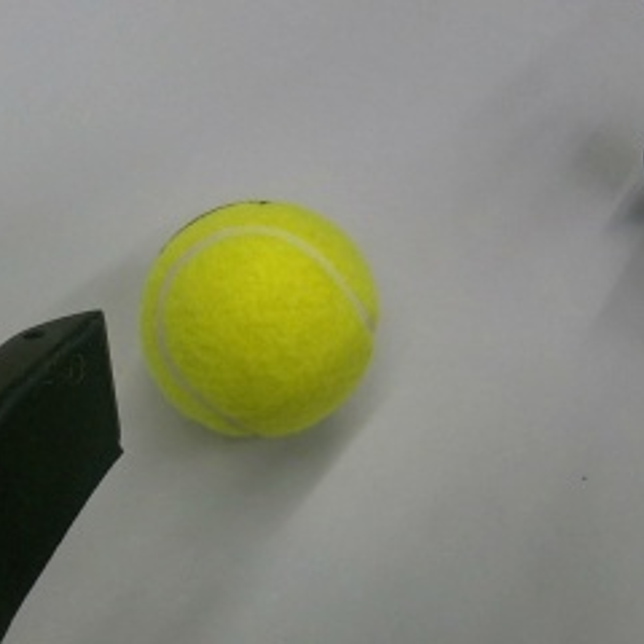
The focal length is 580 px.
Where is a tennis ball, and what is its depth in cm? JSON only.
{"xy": [258, 291], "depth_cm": 13.7}
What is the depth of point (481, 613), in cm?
17.6
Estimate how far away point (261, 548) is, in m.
0.17
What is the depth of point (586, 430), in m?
0.22
